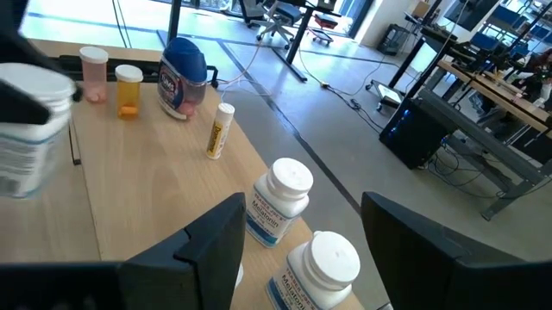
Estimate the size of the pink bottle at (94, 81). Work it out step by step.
Physical size ≈ 6.5 cm
Edge pixels: (94, 46), (94, 102)
Size in the image = 102 - 46 = 56 px
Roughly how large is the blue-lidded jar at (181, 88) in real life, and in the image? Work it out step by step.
Physical size ≈ 9.7 cm
Edge pixels: (179, 119), (186, 39)
Size in the image = √((186 - 179)² + (119 - 39)²) = 80 px
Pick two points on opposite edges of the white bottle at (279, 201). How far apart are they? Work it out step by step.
Physical size ≈ 4.9 cm
Edge pixels: (254, 182), (298, 216)
Size in the image = √((298 - 254)² + (216 - 182)²) = 56 px
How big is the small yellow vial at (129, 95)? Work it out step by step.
Physical size ≈ 6.3 cm
Edge pixels: (129, 65), (129, 119)
Size in the image = 119 - 65 = 54 px
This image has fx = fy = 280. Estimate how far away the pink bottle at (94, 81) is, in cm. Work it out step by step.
Depth = focal length × physical size / size in the image = 280 × 6.5 / 56 = 32.5 cm
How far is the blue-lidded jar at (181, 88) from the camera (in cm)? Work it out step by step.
Depth = focal length × physical size / size in the image = 280 × 9.7 / 80 = 34.0 cm
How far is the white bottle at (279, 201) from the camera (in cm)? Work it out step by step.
Depth = focal length × physical size / size in the image = 280 × 4.9 / 56 = 24.5 cm
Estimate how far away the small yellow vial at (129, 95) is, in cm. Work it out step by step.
Depth = focal length × physical size / size in the image = 280 × 6.3 / 54 = 32.7 cm
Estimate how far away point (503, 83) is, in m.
2.485
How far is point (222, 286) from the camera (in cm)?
7.7
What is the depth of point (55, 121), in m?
0.190
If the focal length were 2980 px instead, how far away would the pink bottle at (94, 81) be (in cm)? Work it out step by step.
Depth = focal length × physical size / size in the image = 2980 × 6.5 / 56 = 345.9 cm
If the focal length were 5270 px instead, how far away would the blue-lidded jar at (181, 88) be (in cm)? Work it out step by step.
Depth = focal length × physical size / size in the image = 5270 × 9.7 / 80 = 639.0 cm
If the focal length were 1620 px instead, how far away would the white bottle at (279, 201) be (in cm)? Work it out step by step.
Depth = focal length × physical size / size in the image = 1620 × 4.9 / 56 = 141.8 cm
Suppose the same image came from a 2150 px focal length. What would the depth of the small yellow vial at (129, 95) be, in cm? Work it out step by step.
Depth = focal length × physical size / size in the image = 2150 × 6.3 / 54 = 250.8 cm
